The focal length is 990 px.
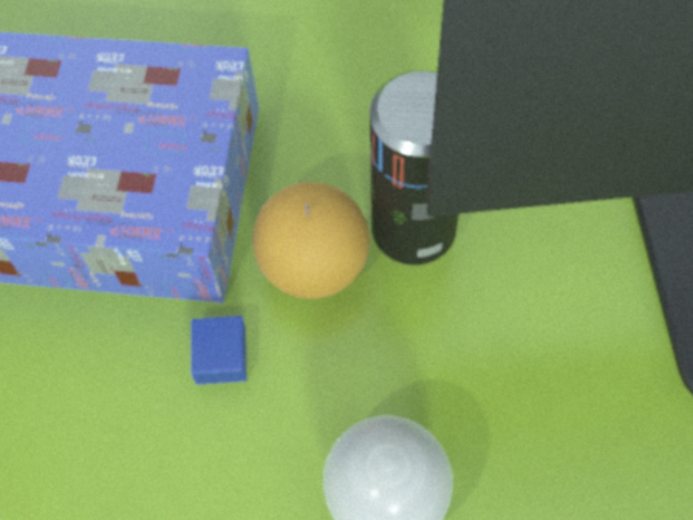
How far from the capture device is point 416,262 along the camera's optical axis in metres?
0.60

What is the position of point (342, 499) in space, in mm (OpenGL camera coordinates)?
(-2, -118, -498)

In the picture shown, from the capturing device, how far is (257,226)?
1.880 feet

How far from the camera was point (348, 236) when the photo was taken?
56.1 cm

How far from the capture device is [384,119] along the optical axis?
0.50 meters

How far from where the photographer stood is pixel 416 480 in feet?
1.61

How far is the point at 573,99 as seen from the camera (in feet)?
1.36

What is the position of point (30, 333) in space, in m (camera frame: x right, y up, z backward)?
(-0.192, -0.044, -0.599)

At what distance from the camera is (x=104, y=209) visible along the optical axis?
22.06 inches

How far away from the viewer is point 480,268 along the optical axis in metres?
0.61

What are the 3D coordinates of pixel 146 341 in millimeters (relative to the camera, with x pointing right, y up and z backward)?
(-120, -49, -595)

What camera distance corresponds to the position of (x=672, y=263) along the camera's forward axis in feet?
1.96
